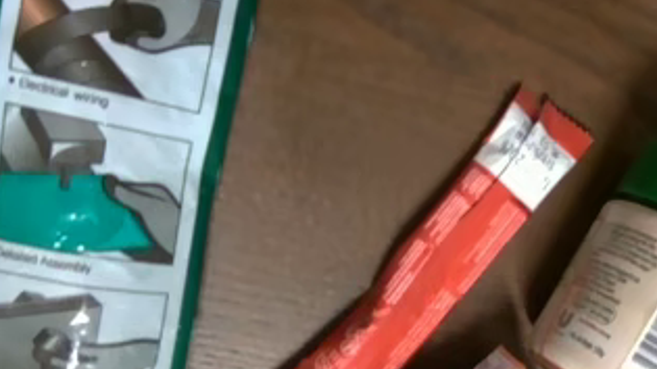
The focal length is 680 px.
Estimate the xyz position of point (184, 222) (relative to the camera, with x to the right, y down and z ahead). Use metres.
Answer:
(-0.043, 0.012, 0.220)

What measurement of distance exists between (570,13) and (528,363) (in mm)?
130

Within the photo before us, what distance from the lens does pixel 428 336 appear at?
0.229 m

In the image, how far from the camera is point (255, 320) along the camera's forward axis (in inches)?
9.29

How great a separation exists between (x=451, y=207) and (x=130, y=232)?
100 millimetres

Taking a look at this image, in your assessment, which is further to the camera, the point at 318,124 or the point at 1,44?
the point at 318,124

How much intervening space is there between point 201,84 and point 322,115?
0.128 feet

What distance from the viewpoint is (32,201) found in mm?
212

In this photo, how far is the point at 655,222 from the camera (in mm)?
194

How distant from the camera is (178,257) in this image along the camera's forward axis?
0.723 feet

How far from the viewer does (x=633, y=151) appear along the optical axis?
0.790ft

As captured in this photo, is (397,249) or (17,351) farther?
(397,249)

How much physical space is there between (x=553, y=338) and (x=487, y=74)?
0.094 meters

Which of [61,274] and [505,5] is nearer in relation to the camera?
[61,274]

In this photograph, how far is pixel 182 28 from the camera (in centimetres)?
21.6

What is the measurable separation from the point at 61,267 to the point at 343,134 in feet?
0.308

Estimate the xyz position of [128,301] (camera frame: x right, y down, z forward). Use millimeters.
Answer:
(-59, 36, 217)

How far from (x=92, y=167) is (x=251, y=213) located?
0.049m

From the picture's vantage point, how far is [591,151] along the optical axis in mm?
240

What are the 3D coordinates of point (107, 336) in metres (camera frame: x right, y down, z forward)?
(-0.065, 0.046, 0.216)

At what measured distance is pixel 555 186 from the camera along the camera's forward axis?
24.0 centimetres
